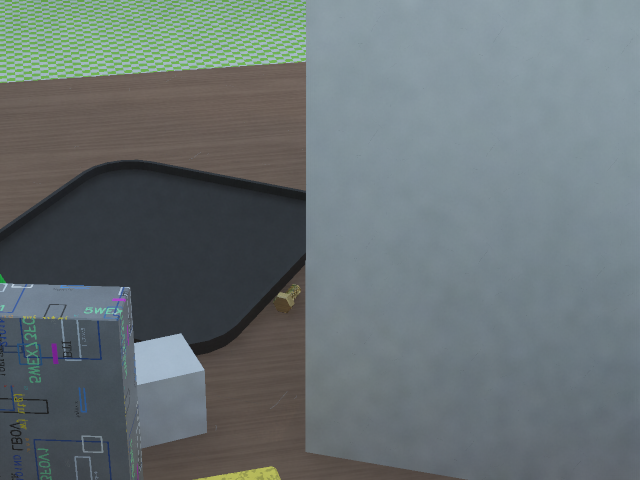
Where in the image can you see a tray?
(165, 245)

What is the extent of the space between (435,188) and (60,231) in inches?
20.67

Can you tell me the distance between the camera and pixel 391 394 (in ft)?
2.982

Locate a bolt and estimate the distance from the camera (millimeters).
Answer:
[286,299], 1117 millimeters

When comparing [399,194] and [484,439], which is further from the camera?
[484,439]

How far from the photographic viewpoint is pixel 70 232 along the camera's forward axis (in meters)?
1.248

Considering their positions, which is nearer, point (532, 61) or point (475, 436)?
point (532, 61)

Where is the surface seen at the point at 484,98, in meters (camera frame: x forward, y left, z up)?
(0.796, -0.098, 0.085)

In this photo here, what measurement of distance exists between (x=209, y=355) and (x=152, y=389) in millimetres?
133

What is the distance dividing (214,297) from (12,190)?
309 mm

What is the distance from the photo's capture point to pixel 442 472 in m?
0.927

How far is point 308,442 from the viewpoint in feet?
3.106

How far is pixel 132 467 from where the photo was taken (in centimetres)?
84.0

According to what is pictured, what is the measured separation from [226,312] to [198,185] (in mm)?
255

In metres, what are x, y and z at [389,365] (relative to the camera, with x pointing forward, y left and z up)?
(0.899, -0.047, -0.085)

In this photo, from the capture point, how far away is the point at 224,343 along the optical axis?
1075 millimetres

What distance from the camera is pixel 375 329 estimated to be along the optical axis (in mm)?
889

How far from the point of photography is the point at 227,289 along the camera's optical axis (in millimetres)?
1153
